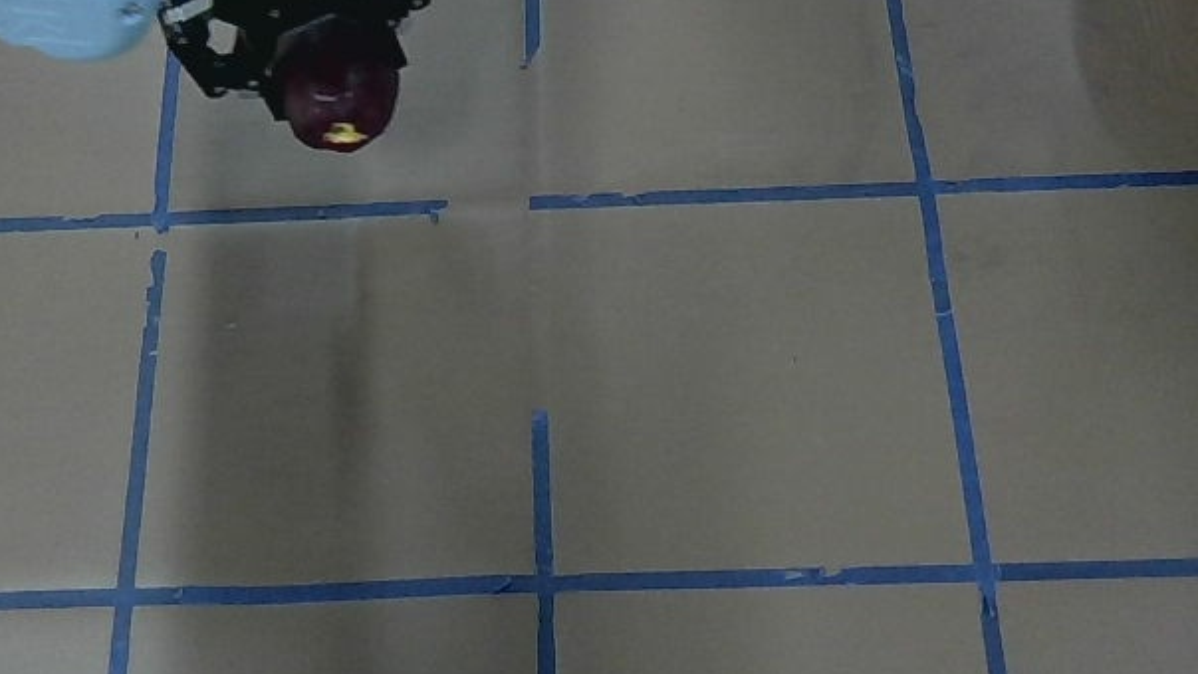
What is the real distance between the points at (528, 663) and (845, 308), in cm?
28.4
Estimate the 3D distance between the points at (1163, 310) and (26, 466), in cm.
68.9
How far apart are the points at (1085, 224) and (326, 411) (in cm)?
48.2
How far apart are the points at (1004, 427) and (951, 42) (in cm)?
26.1
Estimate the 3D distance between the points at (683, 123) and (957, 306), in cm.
20.5
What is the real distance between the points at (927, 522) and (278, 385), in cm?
38.8
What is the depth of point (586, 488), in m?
0.804
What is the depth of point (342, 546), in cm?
79.9
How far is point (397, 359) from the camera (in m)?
0.843
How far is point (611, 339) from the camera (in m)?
0.842
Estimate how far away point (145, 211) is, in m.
0.897
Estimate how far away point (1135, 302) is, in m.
0.835
